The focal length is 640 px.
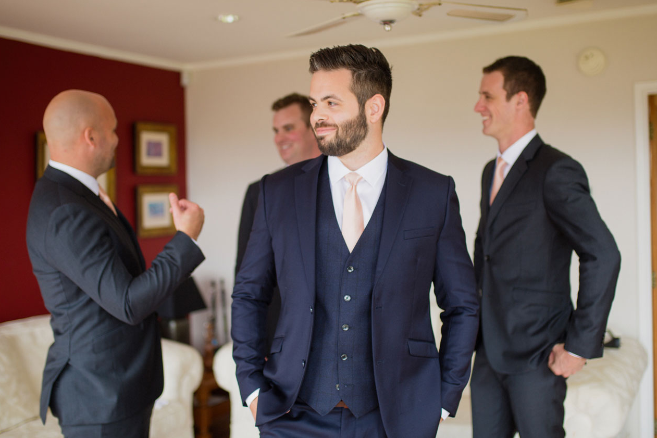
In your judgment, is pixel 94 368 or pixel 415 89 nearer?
pixel 94 368

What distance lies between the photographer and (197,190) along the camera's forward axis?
5651 millimetres

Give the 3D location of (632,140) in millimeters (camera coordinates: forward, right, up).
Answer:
(3816, 1829, 470)

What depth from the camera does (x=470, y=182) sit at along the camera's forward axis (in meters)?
4.33

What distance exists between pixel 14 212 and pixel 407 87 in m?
2.79

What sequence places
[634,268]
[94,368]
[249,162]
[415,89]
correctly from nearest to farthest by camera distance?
1. [94,368]
2. [634,268]
3. [415,89]
4. [249,162]

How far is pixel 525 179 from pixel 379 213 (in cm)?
84

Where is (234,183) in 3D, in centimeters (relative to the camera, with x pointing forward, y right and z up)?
(545, -80, 30)

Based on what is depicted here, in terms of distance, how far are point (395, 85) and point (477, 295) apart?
3097 mm

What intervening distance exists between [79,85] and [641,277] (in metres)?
4.00

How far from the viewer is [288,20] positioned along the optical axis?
4.00m

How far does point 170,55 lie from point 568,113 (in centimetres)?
306

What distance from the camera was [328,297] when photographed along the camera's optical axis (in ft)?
5.50

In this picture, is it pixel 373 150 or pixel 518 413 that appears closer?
pixel 373 150

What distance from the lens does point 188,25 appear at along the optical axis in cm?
416

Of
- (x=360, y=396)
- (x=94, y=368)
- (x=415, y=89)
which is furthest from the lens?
(x=415, y=89)

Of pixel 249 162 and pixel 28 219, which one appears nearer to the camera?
pixel 28 219

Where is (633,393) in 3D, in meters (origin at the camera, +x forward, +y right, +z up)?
(3.32, 1.60, -0.92)

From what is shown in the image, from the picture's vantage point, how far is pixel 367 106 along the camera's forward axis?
1.73 m

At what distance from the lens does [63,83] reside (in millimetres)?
4564

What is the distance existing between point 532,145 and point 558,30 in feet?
6.45

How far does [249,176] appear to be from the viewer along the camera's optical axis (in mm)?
5360

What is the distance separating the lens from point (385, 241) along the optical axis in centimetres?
166
